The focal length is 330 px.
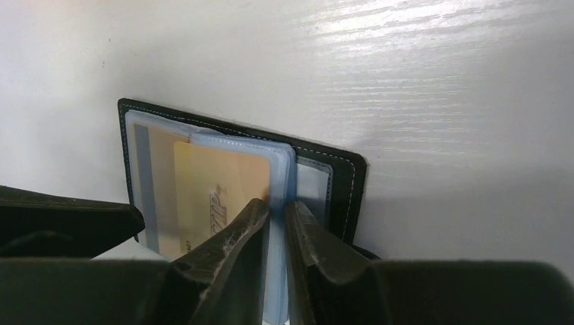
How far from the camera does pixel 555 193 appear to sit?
10.0cm

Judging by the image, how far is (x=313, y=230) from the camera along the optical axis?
103 millimetres

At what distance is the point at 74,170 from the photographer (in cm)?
27.7

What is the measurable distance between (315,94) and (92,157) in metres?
0.204

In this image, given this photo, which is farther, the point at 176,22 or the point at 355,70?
the point at 176,22

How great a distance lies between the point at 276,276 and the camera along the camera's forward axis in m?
0.163

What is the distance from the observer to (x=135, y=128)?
19.5 cm

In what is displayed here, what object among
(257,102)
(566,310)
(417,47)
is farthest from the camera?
(257,102)

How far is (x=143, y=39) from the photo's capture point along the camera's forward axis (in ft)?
0.608

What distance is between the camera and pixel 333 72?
129 millimetres

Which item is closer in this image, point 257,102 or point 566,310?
point 566,310

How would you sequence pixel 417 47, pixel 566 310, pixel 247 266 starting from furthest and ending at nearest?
pixel 417 47 → pixel 247 266 → pixel 566 310

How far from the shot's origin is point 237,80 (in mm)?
156

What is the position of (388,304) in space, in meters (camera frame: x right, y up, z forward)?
(0.010, -0.014, 0.031)

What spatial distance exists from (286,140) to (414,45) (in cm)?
6.4

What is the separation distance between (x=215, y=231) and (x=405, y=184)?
10.4cm

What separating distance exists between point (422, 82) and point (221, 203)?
111 millimetres

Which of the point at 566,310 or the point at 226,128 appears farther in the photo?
the point at 226,128

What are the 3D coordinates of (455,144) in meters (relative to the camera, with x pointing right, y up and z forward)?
(0.058, 0.006, 0.112)

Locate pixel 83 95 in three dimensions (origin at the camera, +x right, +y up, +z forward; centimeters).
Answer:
(-14.8, 4.9, 23.6)

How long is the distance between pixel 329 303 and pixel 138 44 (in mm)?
190

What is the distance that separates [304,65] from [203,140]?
2.57 inches

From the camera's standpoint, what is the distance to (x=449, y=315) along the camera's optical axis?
3.0 centimetres
